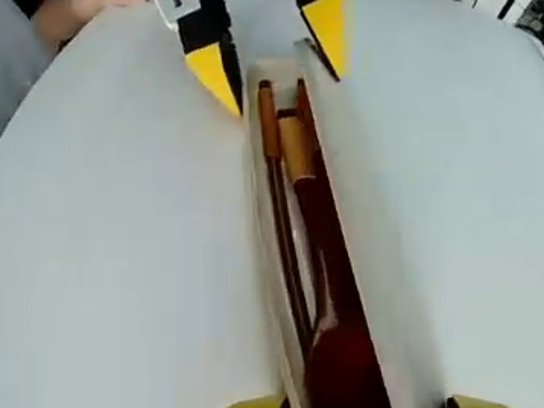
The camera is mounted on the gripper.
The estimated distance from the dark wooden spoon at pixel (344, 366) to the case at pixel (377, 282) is 0.034 metres.
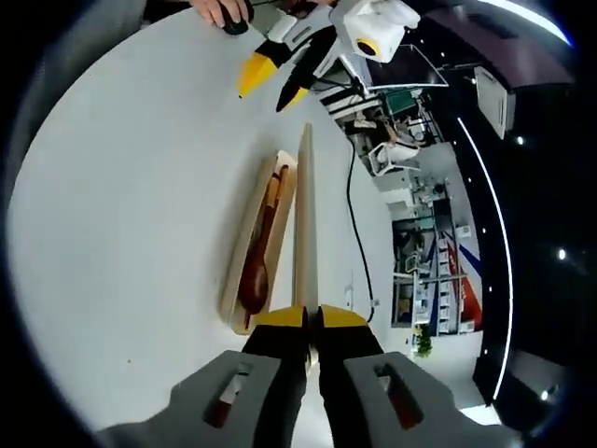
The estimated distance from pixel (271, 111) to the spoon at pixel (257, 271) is 0.254 metres.
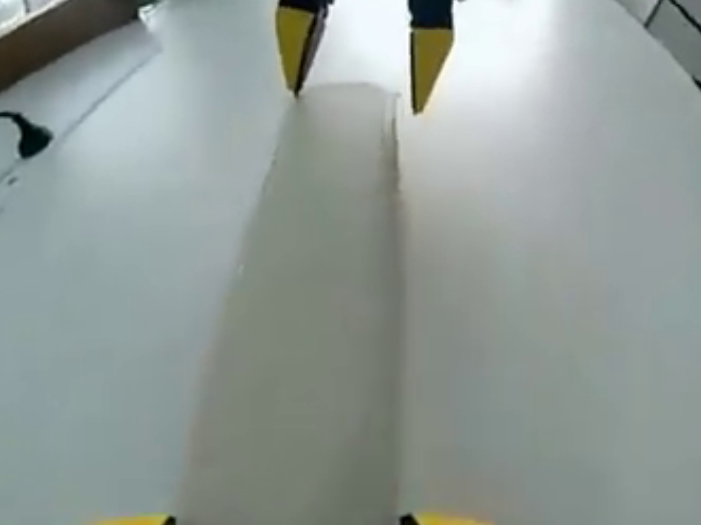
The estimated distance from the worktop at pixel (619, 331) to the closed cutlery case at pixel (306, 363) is 0.126 metres.
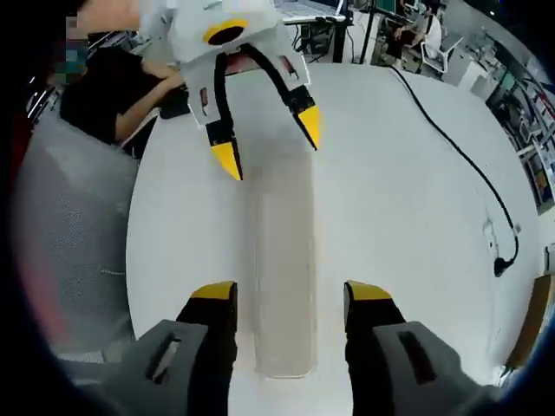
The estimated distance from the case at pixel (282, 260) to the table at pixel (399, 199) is 0.162 metres.
